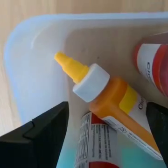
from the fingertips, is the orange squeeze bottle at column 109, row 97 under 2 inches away yes
